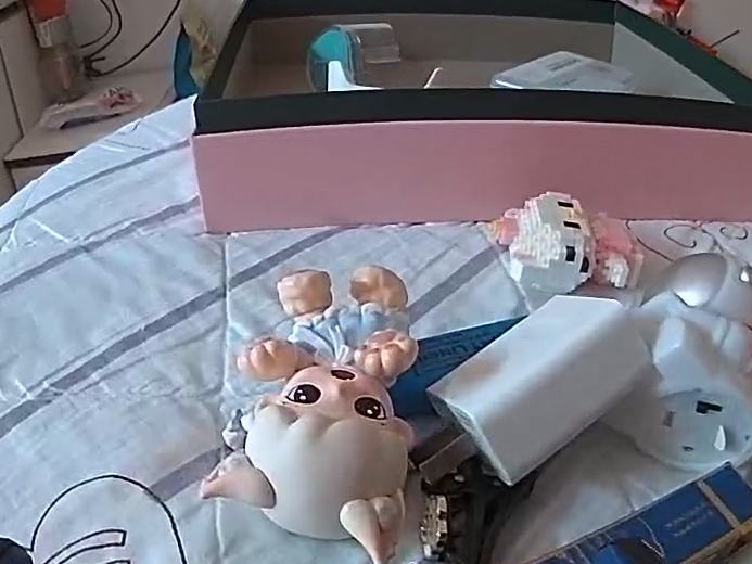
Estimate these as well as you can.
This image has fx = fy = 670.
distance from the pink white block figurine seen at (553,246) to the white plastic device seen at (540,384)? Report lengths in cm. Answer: 9 centimeters.
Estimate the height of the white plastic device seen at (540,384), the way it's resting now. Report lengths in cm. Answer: 4 centimeters.
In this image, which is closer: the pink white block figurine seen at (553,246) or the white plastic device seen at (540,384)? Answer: The white plastic device.
